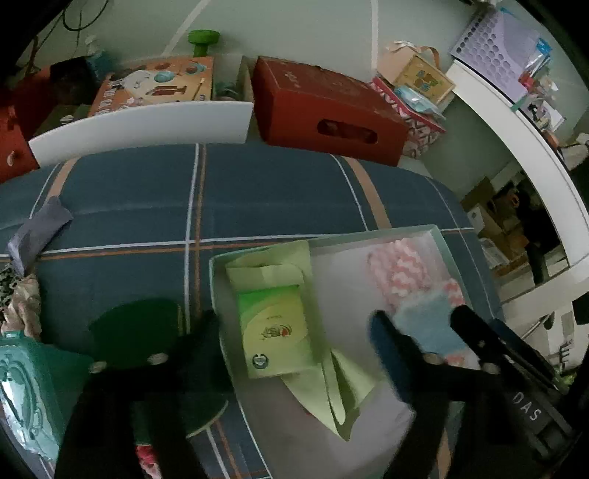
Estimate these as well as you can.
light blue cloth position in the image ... (427, 324)
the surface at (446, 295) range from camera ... 213 mm.
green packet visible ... True.
